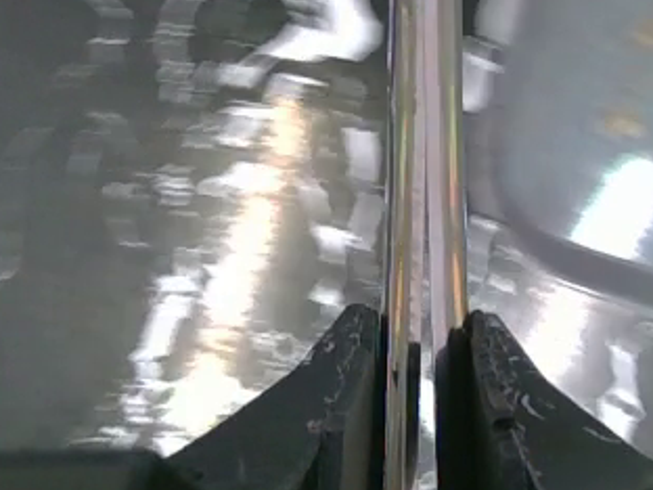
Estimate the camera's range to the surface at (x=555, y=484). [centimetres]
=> I'd estimate 7.3 cm.
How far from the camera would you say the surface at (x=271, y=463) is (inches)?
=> The camera is 3.2 in from the surface at (x=271, y=463).
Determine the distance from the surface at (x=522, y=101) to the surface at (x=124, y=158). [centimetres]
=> Roughly 13.5 cm.
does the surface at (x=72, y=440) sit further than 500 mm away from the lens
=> No
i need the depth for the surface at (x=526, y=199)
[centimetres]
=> Roughly 26.1 cm from the viewpoint.
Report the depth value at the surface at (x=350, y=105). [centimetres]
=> Roughly 27.2 cm.
